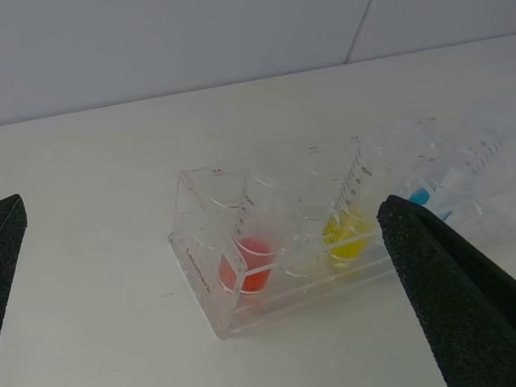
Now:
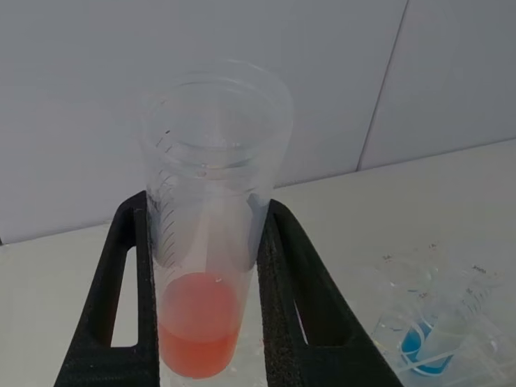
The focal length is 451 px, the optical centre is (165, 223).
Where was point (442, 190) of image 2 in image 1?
[425, 83]
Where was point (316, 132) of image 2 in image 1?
[316, 18]
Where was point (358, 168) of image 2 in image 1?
[347, 61]
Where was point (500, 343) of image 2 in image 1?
[478, 212]
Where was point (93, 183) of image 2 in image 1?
[95, 61]
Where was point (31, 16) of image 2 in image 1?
out of view
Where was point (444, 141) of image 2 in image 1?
[428, 37]
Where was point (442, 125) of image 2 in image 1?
[429, 19]
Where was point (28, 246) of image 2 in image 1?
[27, 128]
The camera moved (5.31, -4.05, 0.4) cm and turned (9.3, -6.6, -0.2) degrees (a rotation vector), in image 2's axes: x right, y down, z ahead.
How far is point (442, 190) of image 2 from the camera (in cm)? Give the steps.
Same point in image 1: (425, 83)
Lens distortion: small
Corrected for the turn = (425, 83) rotated by (-9.3, 6.6, 0.2) degrees = (488, 154)
Parallax in x = 488 - 442 = 46 px
Pixels from centre = 488 - 165 = 323 px
Depth = (focal length * move right - pixels from centre * move ahead) / parallax = (451 * 5.31 - 323 * 0.4) / 46 = (2394.81 - 129.2) / 46 = 2265.61 / 46 = 49.3 cm
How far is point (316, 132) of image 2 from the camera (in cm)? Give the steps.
Same point in image 1: (316, 18)
Lens distortion: small
Corrected for the turn = (316, 18) rotated by (-9.3, 6.6, 0.2) degrees = (366, 95)
Parallax in x = 366 - 316 = 50 px
Pixels from centre = 366 - 165 = 201 px
Depth = (focal length * move right - pixels from centre * move ahead) / parallax = (451 * 5.31 - 201 * 0.4) / 50 = (2394.81 - 80.4) / 50 = 2314.41 / 50 = 46.3 cm
